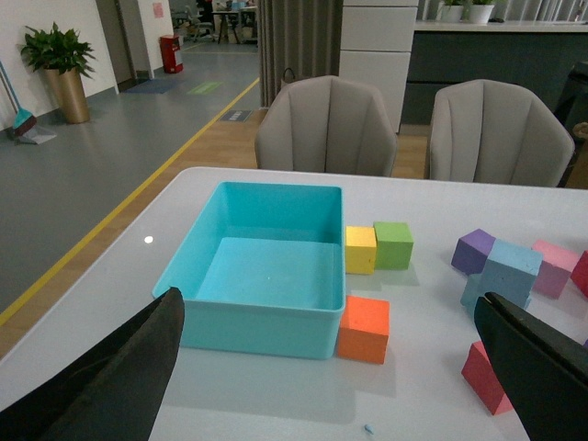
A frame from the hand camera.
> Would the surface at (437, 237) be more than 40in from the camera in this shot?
No
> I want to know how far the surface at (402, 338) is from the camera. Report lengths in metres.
It's about 0.512m away.
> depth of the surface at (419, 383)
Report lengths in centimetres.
45.1cm or so.
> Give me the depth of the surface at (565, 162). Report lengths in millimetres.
Its depth is about 984mm.
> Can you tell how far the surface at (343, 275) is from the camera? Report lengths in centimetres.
Roughly 46.9cm.
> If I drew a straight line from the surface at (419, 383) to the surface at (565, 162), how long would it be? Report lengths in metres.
I get 0.870m.
